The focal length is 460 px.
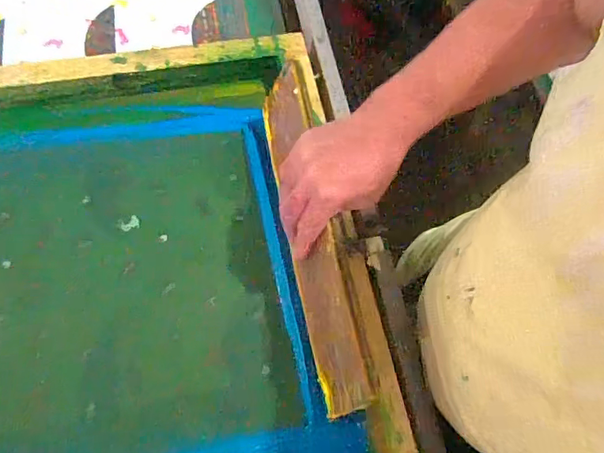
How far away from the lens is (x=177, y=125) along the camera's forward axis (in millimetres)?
627

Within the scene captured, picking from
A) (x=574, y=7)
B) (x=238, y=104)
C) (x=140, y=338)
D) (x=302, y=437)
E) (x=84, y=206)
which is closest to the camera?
(x=574, y=7)

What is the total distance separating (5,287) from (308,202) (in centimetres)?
36.2

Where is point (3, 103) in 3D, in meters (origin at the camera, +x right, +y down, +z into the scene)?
(-0.385, -0.159, 0.599)

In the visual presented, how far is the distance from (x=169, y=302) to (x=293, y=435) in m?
0.200

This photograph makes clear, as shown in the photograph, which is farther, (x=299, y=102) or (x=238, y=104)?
(x=238, y=104)

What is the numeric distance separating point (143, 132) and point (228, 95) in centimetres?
12.9

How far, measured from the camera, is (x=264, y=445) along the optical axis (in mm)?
466

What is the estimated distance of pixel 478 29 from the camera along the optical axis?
16.93 inches

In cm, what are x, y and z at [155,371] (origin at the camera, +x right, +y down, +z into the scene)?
(-16.0, 15.8, 50.4)

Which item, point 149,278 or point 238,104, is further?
point 238,104

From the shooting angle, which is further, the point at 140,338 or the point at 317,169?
the point at 140,338

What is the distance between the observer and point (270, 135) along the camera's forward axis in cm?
59.6

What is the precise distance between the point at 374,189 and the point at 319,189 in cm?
5.4

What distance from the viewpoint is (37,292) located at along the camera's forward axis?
0.525 meters

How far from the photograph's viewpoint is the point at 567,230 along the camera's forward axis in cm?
28.8

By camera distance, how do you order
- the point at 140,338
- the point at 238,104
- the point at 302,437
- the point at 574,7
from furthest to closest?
the point at 238,104
the point at 140,338
the point at 302,437
the point at 574,7

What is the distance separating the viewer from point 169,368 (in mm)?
505

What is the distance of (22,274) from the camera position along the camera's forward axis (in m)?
0.533

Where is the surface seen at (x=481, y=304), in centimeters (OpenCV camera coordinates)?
(14.5, 6.3, 36.9)

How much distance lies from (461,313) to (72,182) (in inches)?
19.31

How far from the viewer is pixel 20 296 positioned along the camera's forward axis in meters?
0.522

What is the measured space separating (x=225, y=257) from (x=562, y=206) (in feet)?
1.213
